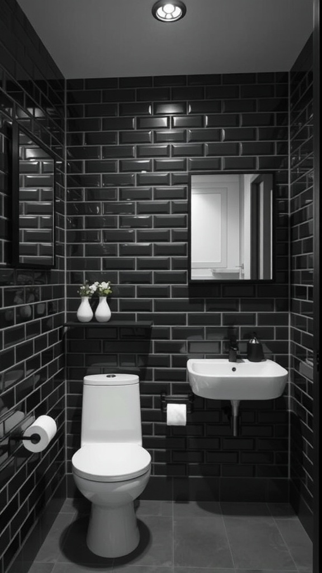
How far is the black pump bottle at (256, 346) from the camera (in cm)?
253.9
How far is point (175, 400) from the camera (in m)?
2.629
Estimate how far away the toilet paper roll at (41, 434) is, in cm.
186.8
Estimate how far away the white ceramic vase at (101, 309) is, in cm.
260.0
